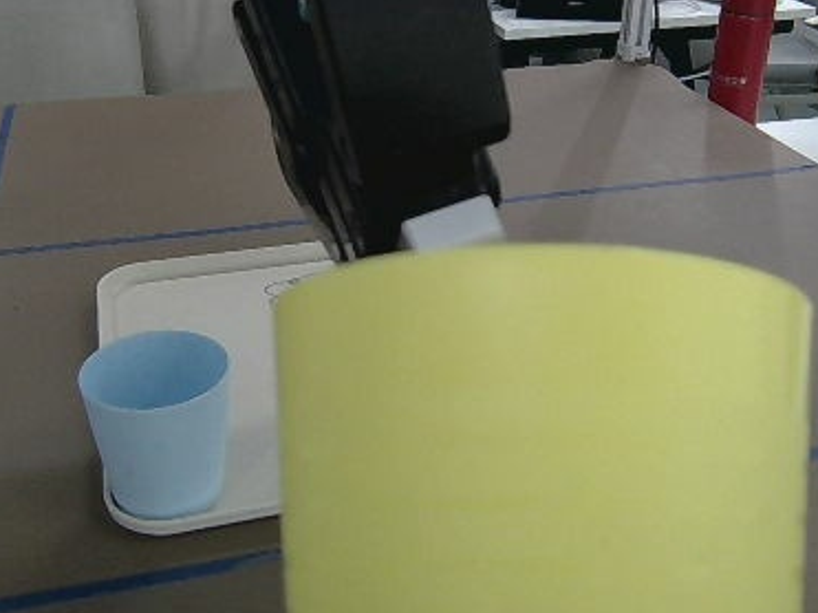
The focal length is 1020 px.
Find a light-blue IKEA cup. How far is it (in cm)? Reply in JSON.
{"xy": [157, 384], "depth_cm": 56.4}
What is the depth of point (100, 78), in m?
1.73
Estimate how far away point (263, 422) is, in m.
0.63
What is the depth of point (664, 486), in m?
0.12
